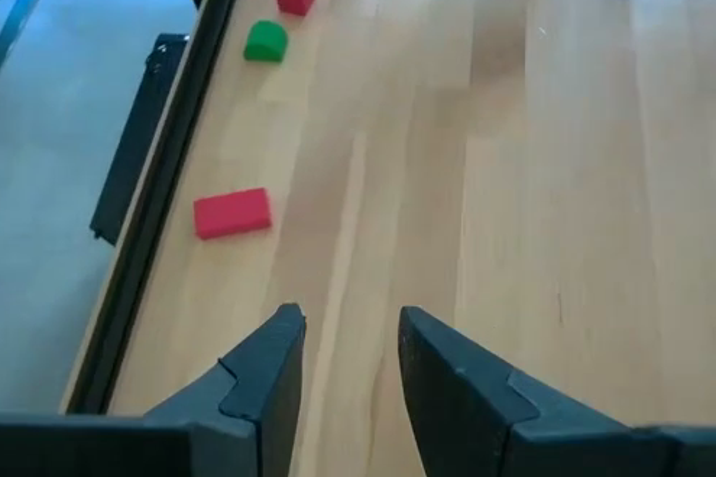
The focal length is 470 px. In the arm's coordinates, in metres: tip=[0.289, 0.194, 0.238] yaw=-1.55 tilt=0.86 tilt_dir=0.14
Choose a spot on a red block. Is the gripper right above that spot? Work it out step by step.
Red block: at (233, 213)
Where the gripper would land: (376, 443)
Error right in the image ≈ -0.101 m
Error up in the image ≈ 0.172 m
Image right, in the arm's axes = (cos(yaw), sin(yaw)) = (cos(-1.55), sin(-1.55)) = (0.021, -1.000)
Image up, in the arm's axes = (-sin(yaw), cos(yaw)) = (1.000, 0.021)
Move = error right × image right + error up × image up = -0.101 × (0.021, -1.000) + 0.172 × (1.000, 0.021) = (0.170, 0.105) m
Goal = tip + move = (0.289, 0.194) + (0.170, 0.105) = (0.459, 0.299) m
Length of the move = √(0.170² + 0.105²) = 0.200 m
Lined up (within 0.02 m)? 0.200 ≥ 0.02, so no
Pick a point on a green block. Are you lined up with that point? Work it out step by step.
Green block: at (268, 38)
Where the gripper would land: (376, 443)
Error right in the image ≈ -0.074 m
Error up in the image ≈ 0.351 m
Image right, in the arm's axes = (cos(yaw), sin(yaw)) = (cos(-1.55), sin(-1.55)) = (0.021, -1.000)
Image up, in the arm's axes = (-sin(yaw), cos(yaw)) = (1.000, 0.021)
Move = error right × image right + error up × image up = -0.074 × (0.021, -1.000) + 0.351 × (1.000, 0.021) = (0.349, 0.081) m
Goal = tip + move = (0.289, 0.194) + (0.349, 0.081) = (0.638, 0.275) m
Length of the move = √(0.349² + 0.081²) = 0.358 m
Lined up (within 0.02 m)? 0.358 ≥ 0.02, so no
